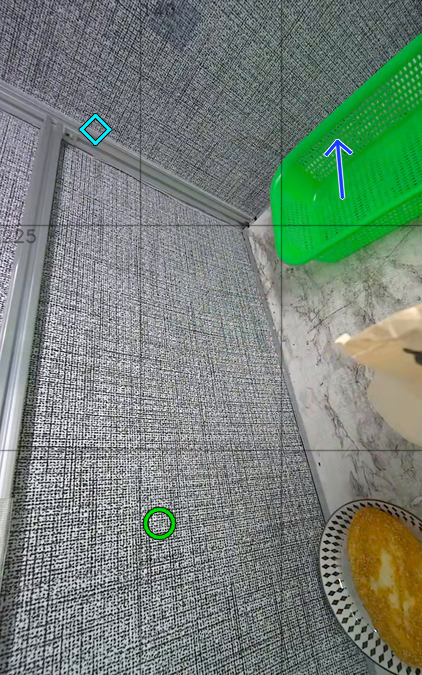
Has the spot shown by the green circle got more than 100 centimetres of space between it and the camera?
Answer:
No.
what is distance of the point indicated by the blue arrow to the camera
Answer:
64.5 centimetres.
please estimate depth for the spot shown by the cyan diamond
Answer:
75.2 centimetres.
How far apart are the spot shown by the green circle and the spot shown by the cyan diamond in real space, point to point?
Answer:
77.5 centimetres.
